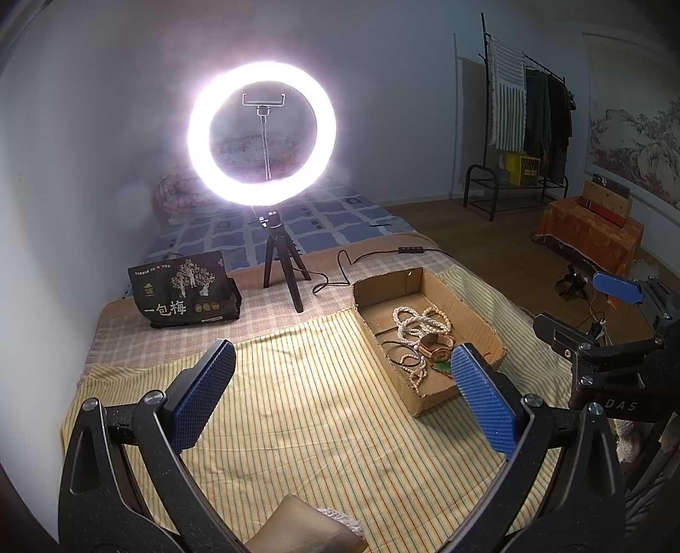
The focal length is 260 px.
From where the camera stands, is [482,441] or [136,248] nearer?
[482,441]

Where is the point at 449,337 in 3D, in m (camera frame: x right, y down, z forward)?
(0.185, 0.117, 0.406)

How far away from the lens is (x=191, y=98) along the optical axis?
1100 millimetres

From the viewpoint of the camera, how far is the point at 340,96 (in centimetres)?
149.8

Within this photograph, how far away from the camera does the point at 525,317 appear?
1.505ft

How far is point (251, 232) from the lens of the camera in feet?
3.056

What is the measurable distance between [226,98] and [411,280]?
19.07 inches

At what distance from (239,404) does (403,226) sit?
0.764 meters

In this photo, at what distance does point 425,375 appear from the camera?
1.194ft

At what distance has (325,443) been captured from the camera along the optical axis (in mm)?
289

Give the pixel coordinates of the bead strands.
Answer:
(419, 321)

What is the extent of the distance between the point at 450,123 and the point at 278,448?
2.363 metres

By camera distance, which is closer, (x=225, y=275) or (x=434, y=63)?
(x=225, y=275)

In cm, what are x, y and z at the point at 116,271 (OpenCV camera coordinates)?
(-71.4, 1.0, 61.0)

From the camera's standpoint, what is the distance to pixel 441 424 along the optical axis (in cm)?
29.8

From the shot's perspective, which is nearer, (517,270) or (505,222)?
(517,270)

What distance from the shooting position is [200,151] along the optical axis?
1.158 ft

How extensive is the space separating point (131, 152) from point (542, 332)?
1.280 meters
